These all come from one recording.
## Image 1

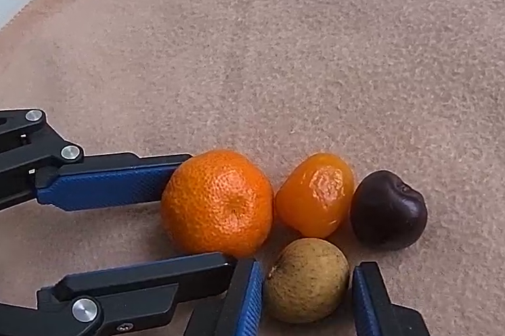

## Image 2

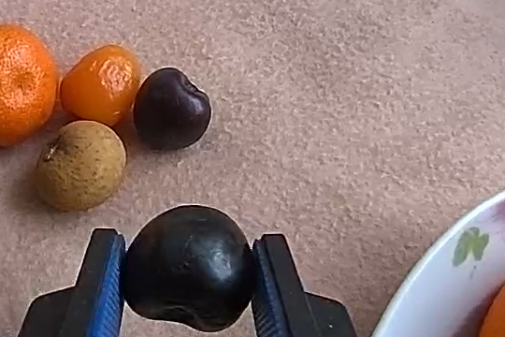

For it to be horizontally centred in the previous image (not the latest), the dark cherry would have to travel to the left.
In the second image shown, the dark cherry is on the left.
